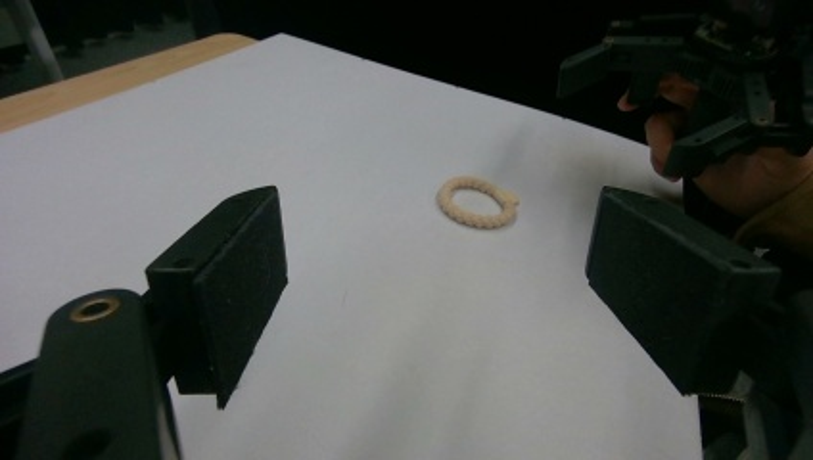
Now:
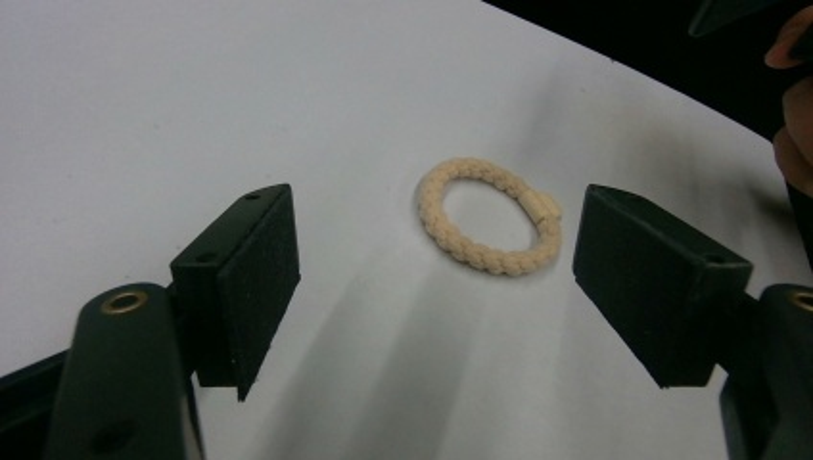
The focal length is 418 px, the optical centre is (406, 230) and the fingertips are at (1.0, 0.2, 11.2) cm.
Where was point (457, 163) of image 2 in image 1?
[457, 179]
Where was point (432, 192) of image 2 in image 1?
[446, 195]
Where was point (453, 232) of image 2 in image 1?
[456, 209]
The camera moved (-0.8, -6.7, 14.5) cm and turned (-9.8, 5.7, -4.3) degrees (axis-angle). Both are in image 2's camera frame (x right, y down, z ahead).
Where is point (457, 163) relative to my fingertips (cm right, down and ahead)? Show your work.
Same point in image 1: (457, 179)
Lens distortion: small
Without the rotation = (457, 179) rotated by (9.8, -5.7, 4.3) degrees = (423, 107)
Parallax in y = 107 - 163 = -56 px
Pixels from centre = 107 - 230 = -123 px
Depth = (focal length * move down - pixels from centre * move ahead) / parallax = (418 * (-6.7) - (-123) * 14.5) / (-56) = (-2800.6 - (-1783.5)) / (-56) = -1017.1 / (-56) = 18.2 cm
Right of the camera = (x - centre x) * depth / focal length = (457 - 406) * 18.2 / 418 = 2.2 cm
Down from the camera = (y - centre y) * depth / focal length = (163 - 230) * 18.2 / 418 = -2.9 cm
Offset = (right, down, depth) - fingertips = (2.2, -2.9, 18.2) - (1.0, 0.2, 11.2) = (1.2, -3.1, 7.0) cm
Between the fingers? no
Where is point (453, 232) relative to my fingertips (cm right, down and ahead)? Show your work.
Same point in image 1: (456, 209)
Lens distortion: small
Without the rotation = (456, 209) rotated by (9.8, -5.7, 4.3) degrees = (419, 139)
Parallax in y = 139 - 232 = -93 px
Pixels from centre = 139 - 230 = -91 px
Depth = (focal length * move down - pixels from centre * move ahead) / parallax = (418 * (-6.7) - (-91) * 14.5) / (-93) = (-2800.6 - (-1319.5)) / (-93) = -1481.1 / (-93) = 15.9 cm
Right of the camera = (x - centre x) * depth / focal length = (453 - 406) * 15.9 / 418 = 1.8 cm
Down from the camera = (y - centre y) * depth / focal length = (232 - 230) * 15.9 / 418 = 0.1 cm
Offset = (right, down, depth) - fingertips = (1.8, 0.1, 15.9) - (1.0, 0.2, 11.2) = (0.8, -0.1, 4.7) cm
Between the fingers? no
